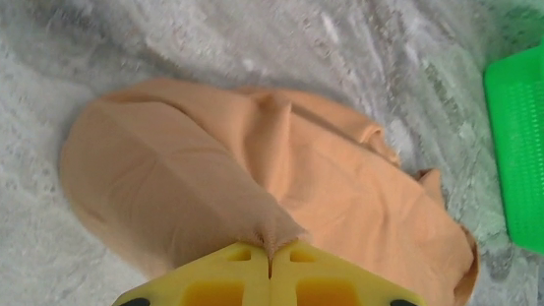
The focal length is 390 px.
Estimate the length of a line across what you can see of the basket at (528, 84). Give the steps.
Real size ≈ 30.9 cm
Opposite edges: (529, 50), (529, 249)
Apparent size = 249 - 50 = 199 px
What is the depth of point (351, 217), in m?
0.326
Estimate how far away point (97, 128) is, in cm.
19.8
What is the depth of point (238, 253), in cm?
8.1
